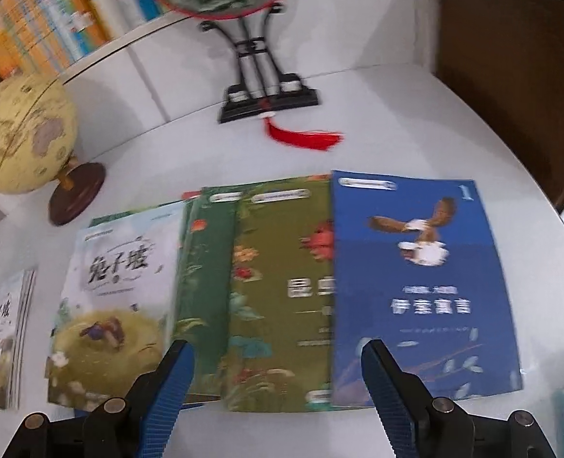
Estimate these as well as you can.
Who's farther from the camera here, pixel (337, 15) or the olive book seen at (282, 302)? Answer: pixel (337, 15)
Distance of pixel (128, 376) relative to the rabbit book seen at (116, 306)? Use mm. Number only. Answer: 74
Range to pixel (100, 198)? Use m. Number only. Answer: 0.41
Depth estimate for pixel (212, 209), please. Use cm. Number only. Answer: 32
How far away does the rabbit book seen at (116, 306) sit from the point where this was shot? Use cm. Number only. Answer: 25
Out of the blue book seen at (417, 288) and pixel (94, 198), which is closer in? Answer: blue book seen at (417, 288)
